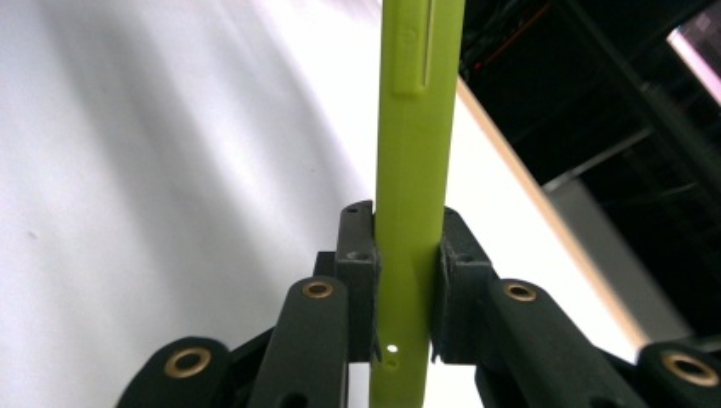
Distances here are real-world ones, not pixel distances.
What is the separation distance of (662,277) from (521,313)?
169.7 cm

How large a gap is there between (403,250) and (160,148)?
0.427 feet

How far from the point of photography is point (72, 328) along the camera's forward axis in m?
0.114

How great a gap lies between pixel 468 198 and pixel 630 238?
4.784ft

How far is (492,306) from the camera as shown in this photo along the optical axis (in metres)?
0.066

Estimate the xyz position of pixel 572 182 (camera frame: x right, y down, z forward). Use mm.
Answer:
(871, -92, 1505)

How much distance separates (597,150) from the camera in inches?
53.87

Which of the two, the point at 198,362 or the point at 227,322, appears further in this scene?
the point at 227,322

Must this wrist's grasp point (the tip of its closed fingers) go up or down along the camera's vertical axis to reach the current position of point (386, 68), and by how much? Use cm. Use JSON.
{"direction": "up", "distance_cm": 3.5}

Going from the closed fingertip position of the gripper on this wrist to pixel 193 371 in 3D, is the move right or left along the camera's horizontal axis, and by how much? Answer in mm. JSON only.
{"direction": "left", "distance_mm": 34}

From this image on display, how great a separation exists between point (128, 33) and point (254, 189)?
10.0 cm

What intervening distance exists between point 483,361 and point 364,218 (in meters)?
0.042

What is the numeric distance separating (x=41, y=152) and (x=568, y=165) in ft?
5.340

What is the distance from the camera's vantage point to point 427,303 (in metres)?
0.084

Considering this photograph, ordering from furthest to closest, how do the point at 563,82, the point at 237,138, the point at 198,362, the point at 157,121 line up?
the point at 563,82
the point at 237,138
the point at 157,121
the point at 198,362

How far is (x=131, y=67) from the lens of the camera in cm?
17.2

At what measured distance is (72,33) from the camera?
0.535 feet

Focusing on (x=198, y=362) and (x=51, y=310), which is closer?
(x=198, y=362)

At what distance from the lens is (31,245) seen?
118 millimetres

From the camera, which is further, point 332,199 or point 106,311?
point 332,199

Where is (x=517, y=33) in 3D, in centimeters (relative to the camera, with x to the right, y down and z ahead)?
(61.3, -66.9, 142.3)

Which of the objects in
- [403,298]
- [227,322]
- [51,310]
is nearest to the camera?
[403,298]

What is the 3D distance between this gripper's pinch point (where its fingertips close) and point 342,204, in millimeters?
100

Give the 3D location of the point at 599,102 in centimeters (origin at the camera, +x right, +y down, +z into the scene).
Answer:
(82.7, -35.4, 126.4)

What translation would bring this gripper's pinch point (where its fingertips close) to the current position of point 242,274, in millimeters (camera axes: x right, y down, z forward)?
(-58, 21, 42)

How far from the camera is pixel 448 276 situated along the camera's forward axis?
7.6cm

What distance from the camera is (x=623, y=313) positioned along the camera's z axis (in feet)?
1.341
